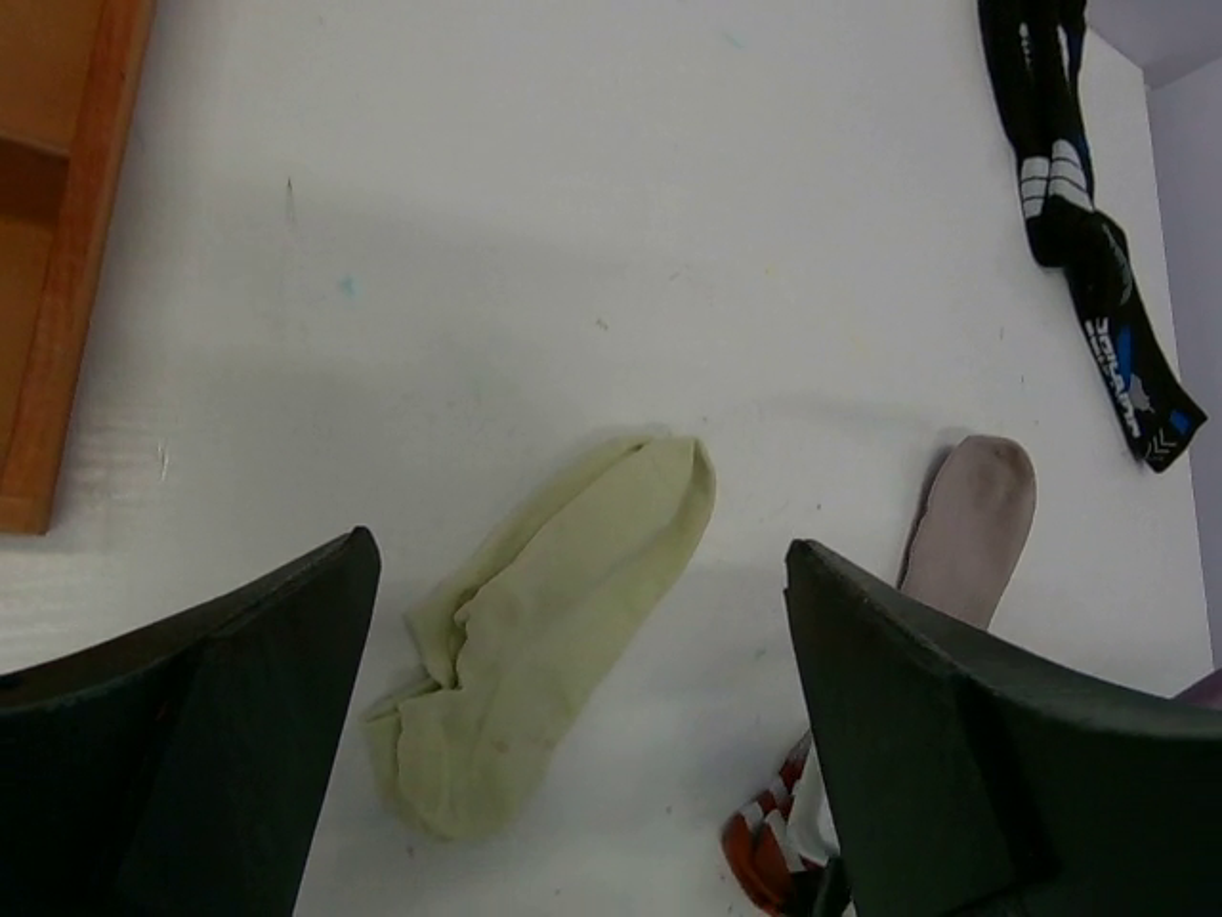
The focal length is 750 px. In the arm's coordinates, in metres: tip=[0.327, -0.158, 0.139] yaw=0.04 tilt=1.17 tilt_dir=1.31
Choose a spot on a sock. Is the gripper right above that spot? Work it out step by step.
Sock: at (524, 631)
Where the gripper would land: (380, 573)
Error right in the picture: about 0.047 m
Error up in the picture: about -0.019 m
Picture right, in the arm's axes = (cos(yaw), sin(yaw)) = (cos(0.04), sin(0.04)) = (0.999, 0.040)
Picture up, in the arm's axes = (-sin(yaw), cos(yaw)) = (-0.040, 0.999)
Move = error right * picture right + error up * picture up = 0.047 * (0.999, 0.040) + (-0.019) * (-0.040, 0.999) = (0.048, -0.017) m
Target = tip + move = (0.327, -0.158) + (0.048, -0.017) = (0.375, -0.175) m
Distance to move = sqrt(0.048^2 + (-0.017)^2) = 0.051 m
Lined up (within 0.02 m)? 0.051 >= 0.02, so no
